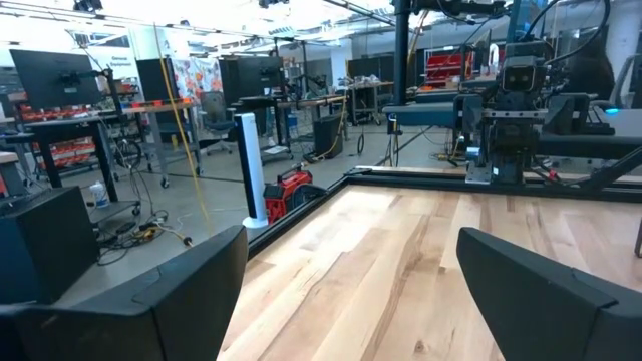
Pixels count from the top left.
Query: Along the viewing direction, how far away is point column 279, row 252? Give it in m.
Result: approx. 0.53 m
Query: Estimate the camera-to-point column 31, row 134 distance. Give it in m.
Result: approx. 2.44 m
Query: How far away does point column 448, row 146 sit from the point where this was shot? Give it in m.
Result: approx. 3.76 m
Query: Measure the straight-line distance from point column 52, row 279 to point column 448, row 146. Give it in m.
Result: approx. 3.69 m
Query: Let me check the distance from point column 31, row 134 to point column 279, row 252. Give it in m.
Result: approx. 2.91 m
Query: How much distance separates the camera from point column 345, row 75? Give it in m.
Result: approx. 5.22 m
